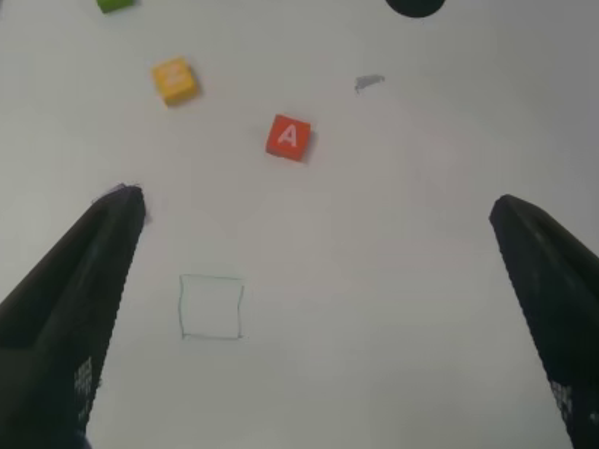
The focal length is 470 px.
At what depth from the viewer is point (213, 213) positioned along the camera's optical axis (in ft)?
1.273

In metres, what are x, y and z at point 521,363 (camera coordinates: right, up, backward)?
(0.175, -0.110, -0.379)

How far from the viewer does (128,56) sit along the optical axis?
16.17 inches

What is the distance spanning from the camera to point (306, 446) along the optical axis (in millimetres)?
357

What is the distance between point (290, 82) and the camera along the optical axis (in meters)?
0.415

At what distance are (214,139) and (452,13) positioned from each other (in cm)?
24.6

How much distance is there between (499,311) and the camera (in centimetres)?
38.6

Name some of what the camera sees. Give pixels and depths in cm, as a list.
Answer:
- block [287,137]: 38.8 cm

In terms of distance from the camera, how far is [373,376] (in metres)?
0.370

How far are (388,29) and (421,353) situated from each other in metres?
0.283

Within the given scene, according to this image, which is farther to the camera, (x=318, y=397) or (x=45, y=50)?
(x=45, y=50)

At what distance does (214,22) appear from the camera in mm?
421

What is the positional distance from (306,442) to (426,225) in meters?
0.196

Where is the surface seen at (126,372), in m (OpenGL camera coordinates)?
(-0.135, -0.115, -0.360)

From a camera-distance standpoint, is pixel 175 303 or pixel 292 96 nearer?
pixel 175 303

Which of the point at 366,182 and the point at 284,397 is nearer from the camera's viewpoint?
the point at 284,397

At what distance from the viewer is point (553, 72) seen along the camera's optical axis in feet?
1.412

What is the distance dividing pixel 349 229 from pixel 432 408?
153mm
